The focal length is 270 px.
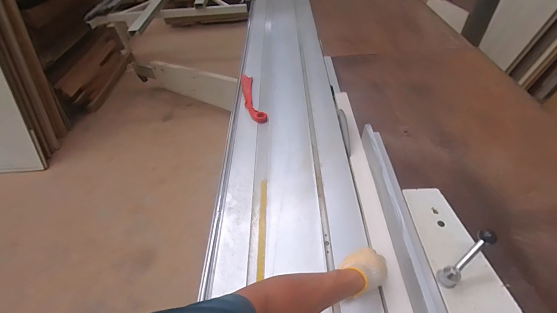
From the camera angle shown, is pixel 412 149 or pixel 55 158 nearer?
pixel 412 149

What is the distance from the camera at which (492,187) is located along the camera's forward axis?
72.1 cm

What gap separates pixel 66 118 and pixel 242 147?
2.022 meters

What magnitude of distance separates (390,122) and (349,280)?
2.049 ft

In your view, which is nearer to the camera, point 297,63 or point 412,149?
point 412,149

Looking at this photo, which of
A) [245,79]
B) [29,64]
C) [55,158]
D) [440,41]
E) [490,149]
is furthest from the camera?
[55,158]

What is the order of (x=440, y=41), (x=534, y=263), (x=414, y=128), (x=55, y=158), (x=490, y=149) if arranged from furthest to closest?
(x=55, y=158)
(x=440, y=41)
(x=414, y=128)
(x=490, y=149)
(x=534, y=263)

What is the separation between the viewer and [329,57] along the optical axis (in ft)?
4.199

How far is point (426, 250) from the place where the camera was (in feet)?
1.955

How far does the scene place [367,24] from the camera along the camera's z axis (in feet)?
4.849

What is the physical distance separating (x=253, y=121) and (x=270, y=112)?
0.238 feet

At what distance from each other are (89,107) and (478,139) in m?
2.722

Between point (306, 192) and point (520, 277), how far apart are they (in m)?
0.510

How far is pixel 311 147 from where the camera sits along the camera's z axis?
90.1 centimetres

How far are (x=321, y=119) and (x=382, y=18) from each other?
0.850 m

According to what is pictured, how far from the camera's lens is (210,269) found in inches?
25.91

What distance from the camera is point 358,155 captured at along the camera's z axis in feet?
2.734

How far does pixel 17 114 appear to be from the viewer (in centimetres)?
160.9

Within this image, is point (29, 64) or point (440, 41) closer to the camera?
point (440, 41)

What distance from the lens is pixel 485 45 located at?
6.591ft

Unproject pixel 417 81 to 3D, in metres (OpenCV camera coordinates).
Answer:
(0.568, -0.306, 1.101)

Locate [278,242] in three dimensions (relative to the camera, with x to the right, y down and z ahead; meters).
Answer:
(0.001, 0.218, 0.684)

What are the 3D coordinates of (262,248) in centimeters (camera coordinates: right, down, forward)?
(-4.0, 23.0, 68.0)
